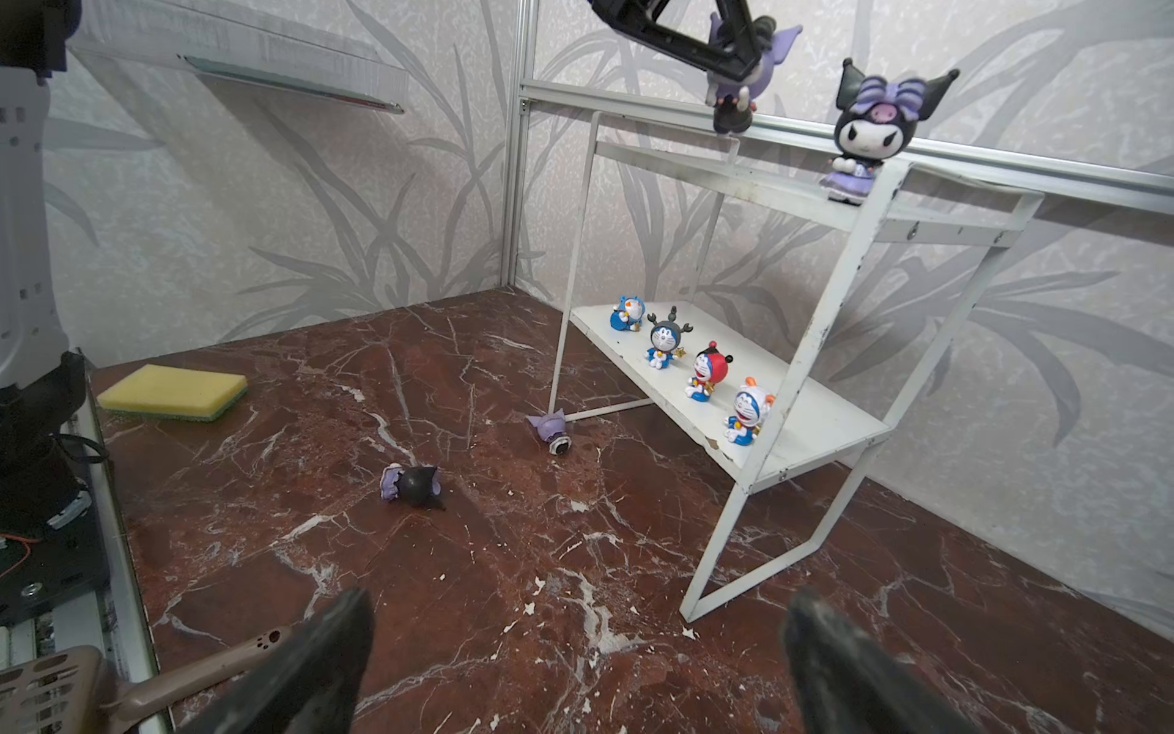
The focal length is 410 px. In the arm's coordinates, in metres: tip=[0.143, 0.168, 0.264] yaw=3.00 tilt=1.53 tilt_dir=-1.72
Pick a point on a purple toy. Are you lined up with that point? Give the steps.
Purple toy: pixel (731, 95)
Where the gripper would land if it went straight down: below the image
Offset right in the image ≈ 0.084 m
Offset up in the image ≈ 0.230 m
Image right, in the arm's axes = (cos(yaw), sin(yaw)) = (cos(3.00), sin(3.00)) = (-0.990, 0.141)
Image up, in the arm's axes = (-sin(yaw), cos(yaw)) = (-0.141, -0.990)
Move = offset right · image right + offset up · image up = 0.084 · (-0.990, 0.141) + 0.230 · (-0.141, -0.990) = (-0.116, -0.216) m
Goal = tip + move = (0.143, 0.168) + (-0.116, -0.216) = (0.027, -0.048) m
Distance to move = √((-0.116)² + (-0.216)²) = 0.245 m
Lined up (within 0.02 m)? 0.245 ≥ 0.02, so no
